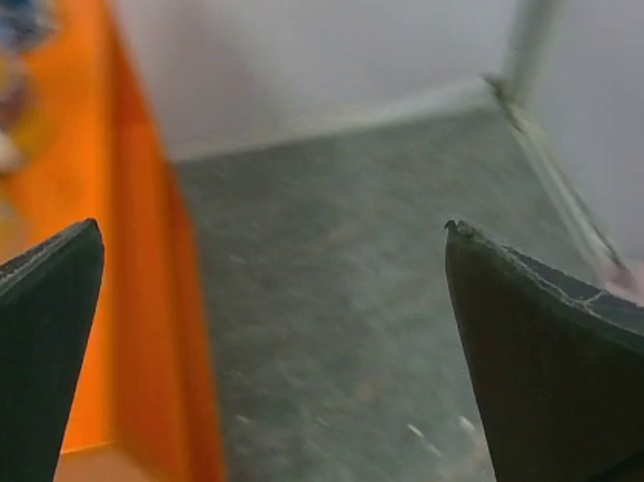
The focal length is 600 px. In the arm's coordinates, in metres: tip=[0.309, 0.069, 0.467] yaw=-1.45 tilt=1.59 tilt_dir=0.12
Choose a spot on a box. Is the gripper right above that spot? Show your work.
Box: pixel (117, 264)
Spot straight below the gripper: below the picture
Gap right in the picture ≈ -0.086 m
Gap up in the picture ≈ 0.068 m
Picture right, in the arm's axes = (cos(yaw), sin(yaw)) = (cos(-1.45), sin(-1.45)) = (0.121, -0.993)
Picture up, in the arm's axes = (-sin(yaw), cos(yaw)) = (0.993, 0.121)
Move = gap right · picture right + gap up · picture up = -0.086 · (0.121, -0.993) + 0.068 · (0.993, 0.121) = (0.057, 0.094) m
New position = tip + move = (0.309, 0.069) + (0.057, 0.094) = (0.366, 0.163) m
Distance to move = √(0.057² + 0.094²) = 0.110 m
Lined up (within 0.02 m)? 0.110 ≥ 0.02, so no
